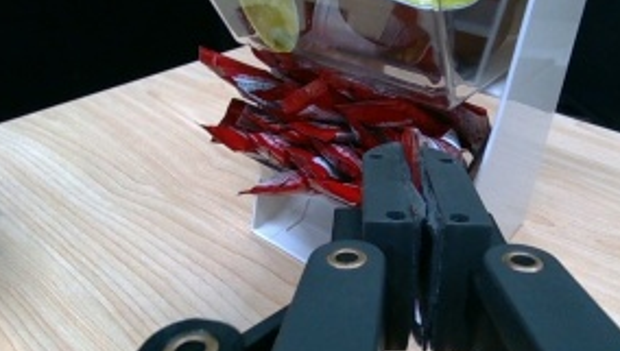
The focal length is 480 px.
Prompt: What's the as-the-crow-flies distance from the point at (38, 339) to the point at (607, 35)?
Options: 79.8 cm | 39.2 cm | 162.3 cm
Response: 162.3 cm

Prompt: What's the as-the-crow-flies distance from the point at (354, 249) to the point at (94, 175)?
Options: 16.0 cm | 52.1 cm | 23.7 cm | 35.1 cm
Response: 35.1 cm

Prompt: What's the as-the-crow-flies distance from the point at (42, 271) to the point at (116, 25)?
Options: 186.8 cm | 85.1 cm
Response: 85.1 cm

